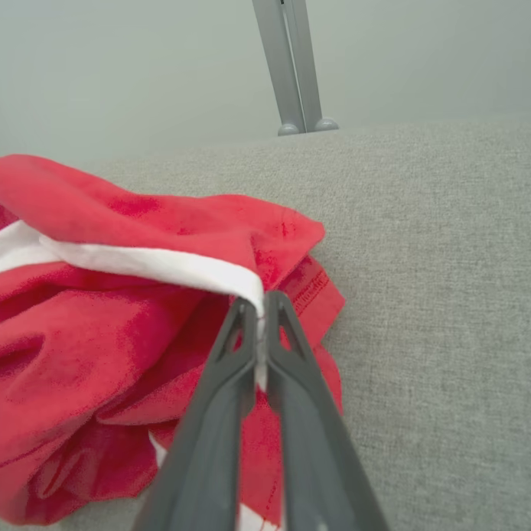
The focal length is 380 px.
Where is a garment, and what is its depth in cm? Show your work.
Pixel: (68, 280)
Edge pixels: (110, 498), (119, 188)
Size in the image = sqrt((119 - 110)**2 + (498 - 188)**2) = 310 px
Real size ~ 13.0 cm
Depth = focal length * real size / size in the image = 380 * 13.0 / 310 = 15.9 cm
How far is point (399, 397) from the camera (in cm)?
15.1
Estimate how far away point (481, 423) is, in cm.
13.7
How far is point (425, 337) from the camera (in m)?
0.17
